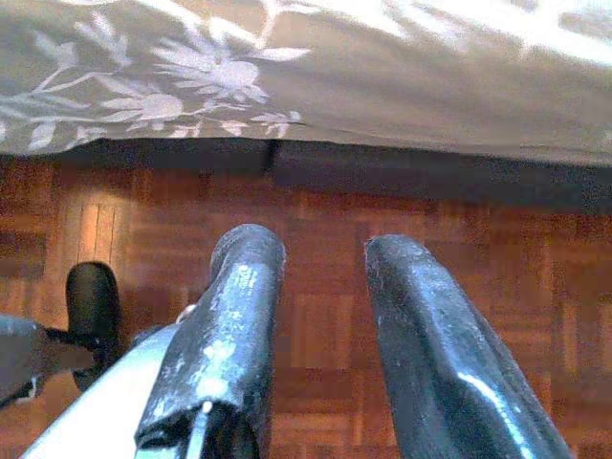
I need to know: is the point at <342, 111> nearer the camera than the point at <435, 210> is? (Y/N)
Y
Checking: how far is the point at <335, 407> from my camera right now (centimetres)?
69.2cm
So how far is the point at <342, 111> from the point at <435, 210> (centimetres)?
42.4cm
In this picture, how far from the camera is the point at <517, 54> (centimetres)?
30.9cm
Is the point at <399, 112> nearer to the camera than the point at <424, 298>, or the other way round?
the point at <424, 298>
How far apart, point to point, are the point at <105, 342> and the point at <399, 112> (centimetres)?
53.4cm
From this vantage point, how far off is the point at <105, 342> (centimetres)?
58.4cm
Distance of the point at <517, 54> relative to the point at <335, 407> (centimetres)?
61.7cm
